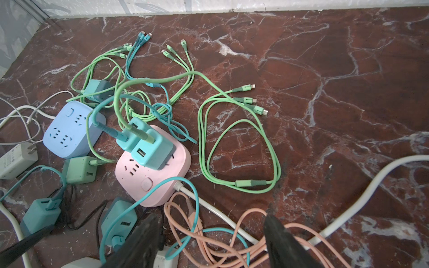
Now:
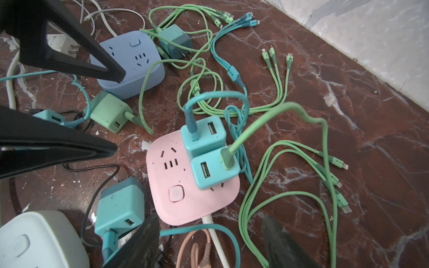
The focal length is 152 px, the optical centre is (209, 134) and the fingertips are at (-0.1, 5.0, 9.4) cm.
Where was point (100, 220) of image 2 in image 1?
[105, 235]
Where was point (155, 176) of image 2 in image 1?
[128, 184]
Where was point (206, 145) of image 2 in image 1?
[135, 138]
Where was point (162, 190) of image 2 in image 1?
[136, 189]
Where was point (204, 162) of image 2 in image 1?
[138, 148]
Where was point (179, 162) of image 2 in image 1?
[139, 165]
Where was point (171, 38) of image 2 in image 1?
[93, 91]
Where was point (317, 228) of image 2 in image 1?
[254, 138]
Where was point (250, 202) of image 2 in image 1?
[203, 155]
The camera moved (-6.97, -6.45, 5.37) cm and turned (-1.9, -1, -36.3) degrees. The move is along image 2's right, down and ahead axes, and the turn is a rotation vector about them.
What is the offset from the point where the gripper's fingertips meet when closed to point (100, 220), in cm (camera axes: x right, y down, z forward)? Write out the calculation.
Same point in image 1: (105, 235)
Lens distortion: small
With the camera's turn undone = (105, 235) rotated by (1.9, 1, 36.3) degrees = (73, 149)
Disparity in y = 149 - 220 = -71 px
Pixels from centre = 149 - 134 = 15 px
Depth = (focal length * move down - pixels from centre * move ahead) / disparity = (152 * (-6.45) - 15 * 5.37) / (-71) = (-980.4 - 80.55) / (-71) = -1060.95 / (-71) = 14.9 cm
Right of the camera: about -10.7 cm
Down from the camera: about 8.0 cm
From the fingertips = (right, down, depth) - fingertips = (-10.7, 8.0, 14.9) - (-0.1, 5.0, 9.4) = (-10.6, 3.0, 5.5) cm
Would the fingertips close on that exact spot? no
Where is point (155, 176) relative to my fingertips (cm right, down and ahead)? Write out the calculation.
Same point in image 1: (128, 184)
Lens distortion: small
With the camera's turn undone = (128, 184) rotated by (1.9, 1, 36.3) degrees = (119, 123)
Disparity in y = 123 - 176 = -53 px
Pixels from centre = 123 - 134 = -11 px
Depth = (focal length * move down - pixels from centre * move ahead) / disparity = (152 * (-6.45) - (-11) * 5.37) / (-53) = (-980.4 - (-59.07)) / (-53) = -921.33 / (-53) = 17.4 cm
Right of the camera: about -6.1 cm
Down from the camera: about 4.5 cm
From the fingertips = (right, down, depth) - fingertips = (-6.1, 4.5, 17.4) - (-0.1, 5.0, 9.4) = (-6.0, -0.5, 8.0) cm
Would the fingertips close on that exact spot? no
